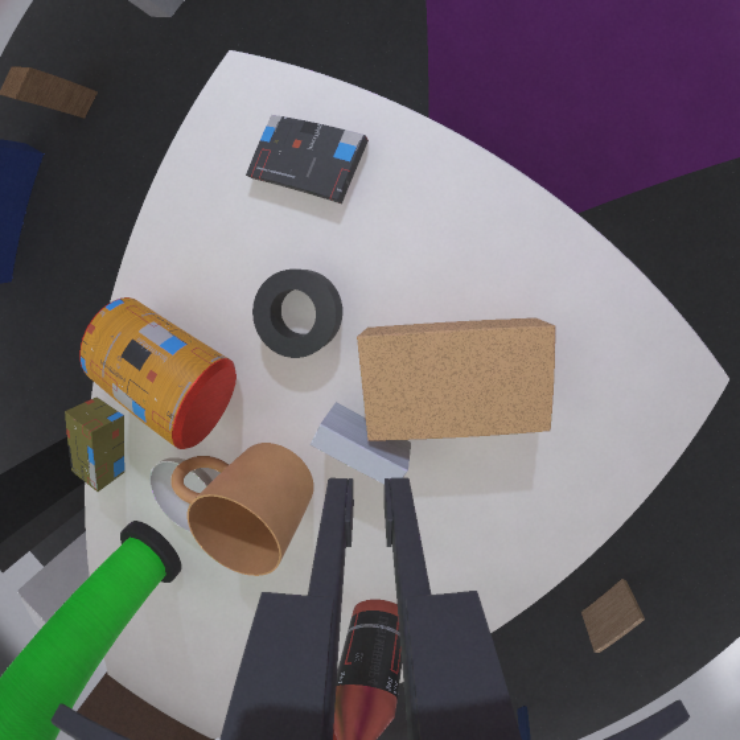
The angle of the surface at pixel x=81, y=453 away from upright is 90 degrees.
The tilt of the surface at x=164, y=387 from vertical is 63 degrees.
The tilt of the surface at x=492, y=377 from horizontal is 0 degrees.
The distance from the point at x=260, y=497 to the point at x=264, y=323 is 11.4 centimetres.
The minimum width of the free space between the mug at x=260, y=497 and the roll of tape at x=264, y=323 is 7.9 centimetres.
